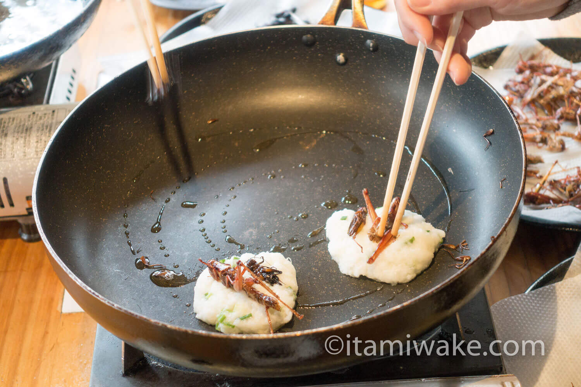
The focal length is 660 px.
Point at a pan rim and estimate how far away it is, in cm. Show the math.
Location: (276, 334)
Edge pixels: (46, 247), (520, 202)
Span in the image = √((520 − 46)² + (247 − 202)²) = 476 px
Real span ≈ 25.3 cm
Distance = focal length × real span ÷ span in the image = 660 × 25.3 ÷ 476 = 35.1 cm
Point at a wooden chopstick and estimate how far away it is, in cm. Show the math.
Location: (427, 117)
Edge pixels: (392, 235), (461, 11)
Span in the image = √((461 − 392)² + (235 − 11)²) = 234 px
Real span ≈ 14.4 cm
Distance = focal length × real span ÷ span in the image = 660 × 14.4 ÷ 234 = 40.6 cm
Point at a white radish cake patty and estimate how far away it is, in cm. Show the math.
Location: (391, 257)
Edge pixels: (329, 244), (435, 250)
Span in the image = √((435 − 329)² + (250 − 244)²) = 106 px
Real span ≈ 7.3 cm
Distance = focal length × real span ÷ span in the image = 660 × 7.3 ÷ 106 = 45.5 cm
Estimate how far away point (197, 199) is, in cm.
50.8
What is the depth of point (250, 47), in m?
0.571
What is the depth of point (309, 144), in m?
0.550
